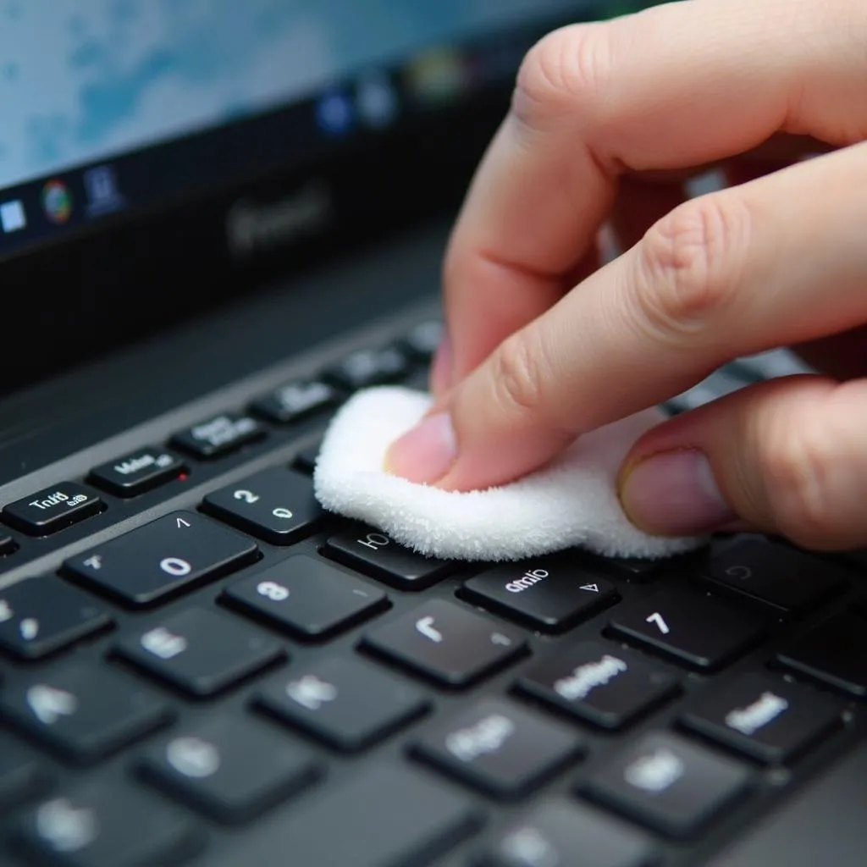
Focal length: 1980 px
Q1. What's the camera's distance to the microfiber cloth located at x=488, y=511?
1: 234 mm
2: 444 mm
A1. 1: 234 mm

